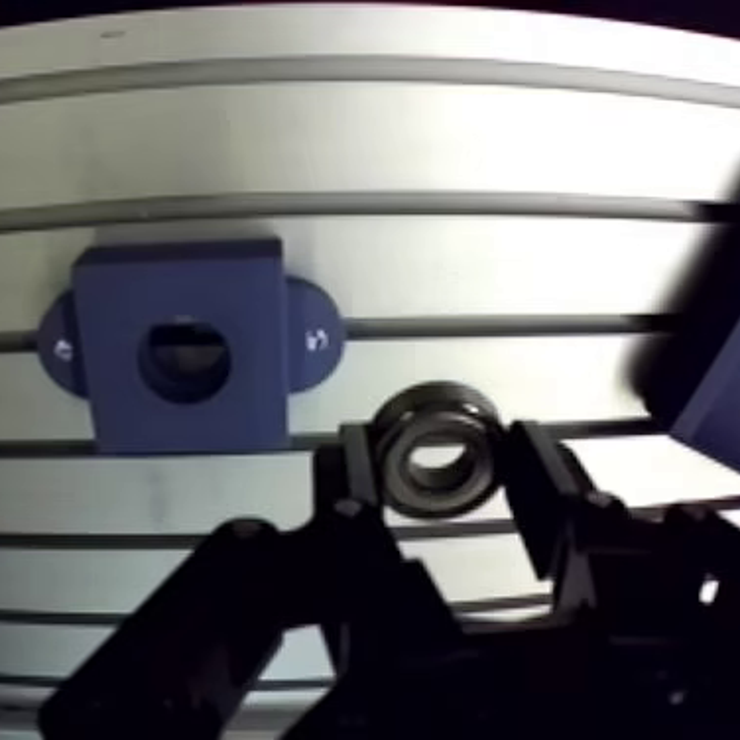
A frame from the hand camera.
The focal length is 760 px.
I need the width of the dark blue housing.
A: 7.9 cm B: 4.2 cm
A
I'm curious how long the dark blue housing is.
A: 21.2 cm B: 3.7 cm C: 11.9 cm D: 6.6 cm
C
